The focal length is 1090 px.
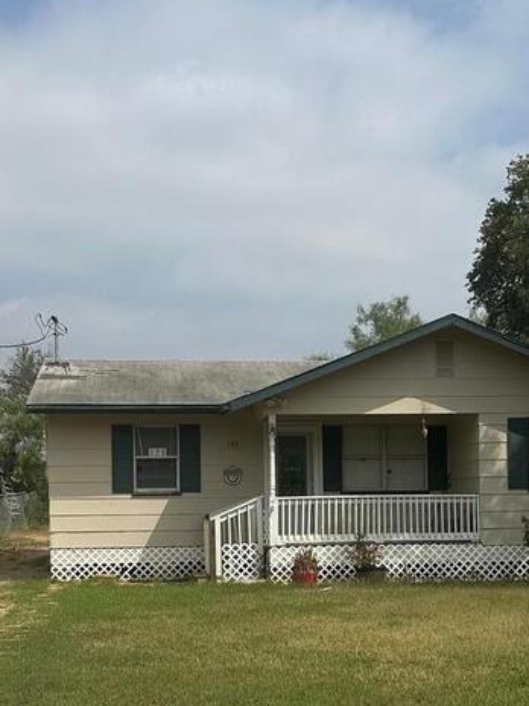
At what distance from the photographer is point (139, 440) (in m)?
20.3

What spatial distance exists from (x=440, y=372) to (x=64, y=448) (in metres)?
6.89

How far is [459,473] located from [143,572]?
240 inches

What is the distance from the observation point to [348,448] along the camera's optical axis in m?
20.4

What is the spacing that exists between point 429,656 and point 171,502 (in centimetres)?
1095

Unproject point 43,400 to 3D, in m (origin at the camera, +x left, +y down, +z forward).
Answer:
(3.89, 0.88, 19.61)

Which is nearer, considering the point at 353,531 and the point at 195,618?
the point at 195,618

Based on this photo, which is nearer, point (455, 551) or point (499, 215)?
point (455, 551)

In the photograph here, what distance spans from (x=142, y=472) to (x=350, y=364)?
4.53 metres

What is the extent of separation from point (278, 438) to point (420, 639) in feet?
32.0

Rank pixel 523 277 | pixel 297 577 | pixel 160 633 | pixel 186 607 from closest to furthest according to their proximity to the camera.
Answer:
pixel 160 633 < pixel 186 607 < pixel 297 577 < pixel 523 277

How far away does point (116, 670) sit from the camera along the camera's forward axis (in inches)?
368

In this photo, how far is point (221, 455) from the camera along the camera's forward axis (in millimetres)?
20314

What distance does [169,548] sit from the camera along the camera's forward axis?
19914 millimetres

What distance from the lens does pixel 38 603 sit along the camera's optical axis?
15570 mm

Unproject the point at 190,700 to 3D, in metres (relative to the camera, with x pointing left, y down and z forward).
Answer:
(0.55, 2.56, 7.85)

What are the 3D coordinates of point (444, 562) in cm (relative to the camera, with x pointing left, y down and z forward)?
(-309, 357, 1834)

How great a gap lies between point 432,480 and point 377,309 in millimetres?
40864

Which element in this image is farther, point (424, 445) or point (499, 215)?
point (499, 215)

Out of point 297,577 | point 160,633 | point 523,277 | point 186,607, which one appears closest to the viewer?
point 160,633

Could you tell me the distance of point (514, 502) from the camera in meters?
19.0

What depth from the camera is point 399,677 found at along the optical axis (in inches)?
335

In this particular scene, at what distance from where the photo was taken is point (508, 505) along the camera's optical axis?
19.0 meters
